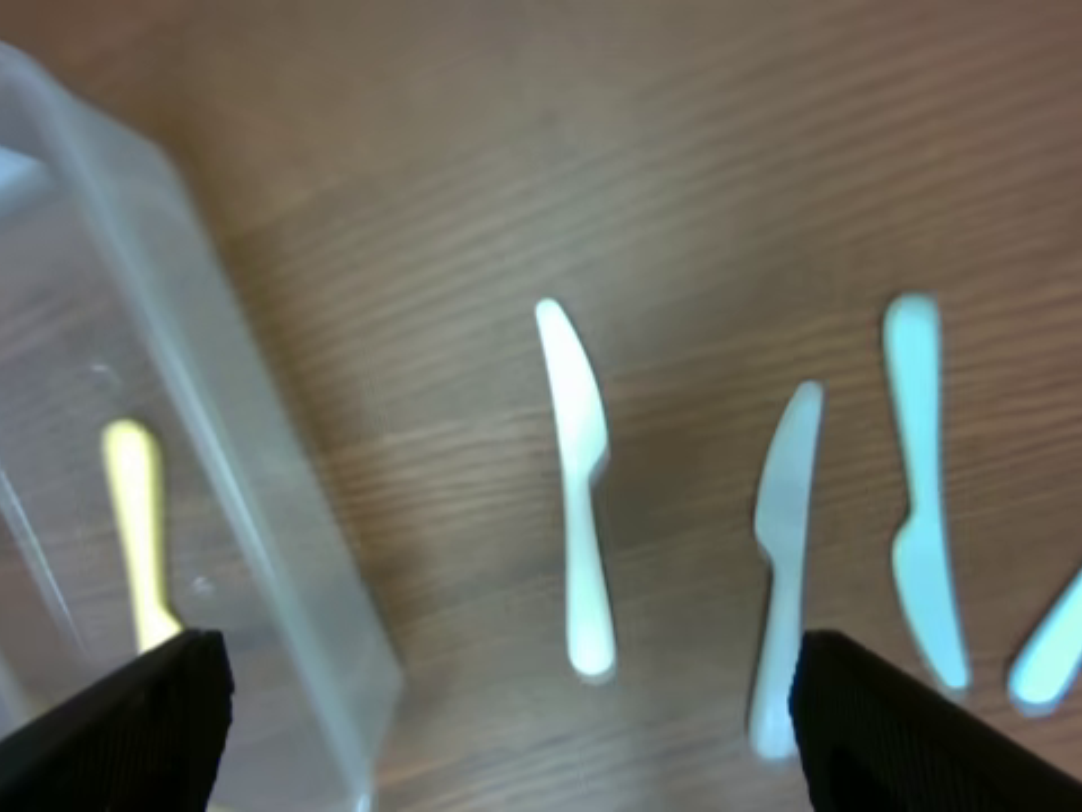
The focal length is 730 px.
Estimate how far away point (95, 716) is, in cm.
6.8
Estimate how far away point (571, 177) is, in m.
0.326
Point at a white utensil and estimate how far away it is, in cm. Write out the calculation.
Location: (783, 499)
Opposite edges: (764, 758), (794, 394)
Size in the image = sqrt((794 - 764)^2 + (758 - 394)^2) = 365 px
Real size ≈ 17.2 cm
Depth = focal length * real size / size in the image = 730 * 17.2 / 365 = 34.4 cm
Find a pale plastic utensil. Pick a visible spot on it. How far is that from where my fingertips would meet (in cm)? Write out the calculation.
Where the fingertips would meet: pixel (497, 672), depth ≈ 9.5 cm
Pale plastic utensil: pixel (582, 438), depth ≈ 33.7 cm
Ahead = object depth - fingertip depth = 33.7 - 9.5 = 24.2 cm
Right of the fingertips ≈ 3.9 cm
Down from the fingertips ≈ -1.9 cm
Distance = sqrt(ahead^2 + right^2 + down^2) = sqrt(24.2^2 + 3.9^2 + (-1.9)^2) = 24.6 cm
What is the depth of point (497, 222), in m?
0.332
